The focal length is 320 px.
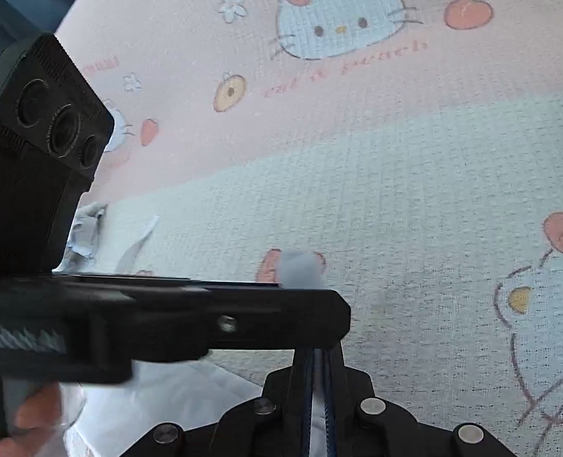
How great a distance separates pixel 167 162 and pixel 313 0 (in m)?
0.332

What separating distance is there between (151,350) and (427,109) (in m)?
0.258

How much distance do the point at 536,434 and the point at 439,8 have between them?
455mm

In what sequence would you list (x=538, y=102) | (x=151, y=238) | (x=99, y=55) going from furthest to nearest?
(x=99, y=55), (x=151, y=238), (x=538, y=102)

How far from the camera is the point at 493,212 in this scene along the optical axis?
151 millimetres

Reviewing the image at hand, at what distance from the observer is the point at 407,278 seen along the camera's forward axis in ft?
0.527

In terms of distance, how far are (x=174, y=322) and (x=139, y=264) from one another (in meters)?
0.300

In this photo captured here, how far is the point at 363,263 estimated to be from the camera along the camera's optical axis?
0.182 metres

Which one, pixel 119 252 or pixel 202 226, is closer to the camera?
pixel 202 226

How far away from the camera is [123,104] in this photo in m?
0.632

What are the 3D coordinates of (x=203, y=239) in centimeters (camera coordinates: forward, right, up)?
(29.1, -7.4, -1.0)

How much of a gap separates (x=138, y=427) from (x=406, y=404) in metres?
0.209

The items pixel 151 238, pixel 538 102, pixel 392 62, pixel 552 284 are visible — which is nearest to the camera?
pixel 552 284

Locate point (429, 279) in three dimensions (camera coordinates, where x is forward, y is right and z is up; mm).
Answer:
(153, 79, -26)

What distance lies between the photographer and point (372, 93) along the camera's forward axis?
28.4cm

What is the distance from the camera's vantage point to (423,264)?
0.523 feet

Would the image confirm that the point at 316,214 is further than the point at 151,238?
No

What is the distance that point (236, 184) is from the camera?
0.316 m

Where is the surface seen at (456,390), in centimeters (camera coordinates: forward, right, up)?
(11.2, 7.9, -7.4)

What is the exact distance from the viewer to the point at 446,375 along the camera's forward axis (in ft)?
0.392

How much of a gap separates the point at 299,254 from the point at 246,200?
102mm

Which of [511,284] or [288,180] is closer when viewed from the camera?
[511,284]

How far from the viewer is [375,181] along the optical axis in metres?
0.214
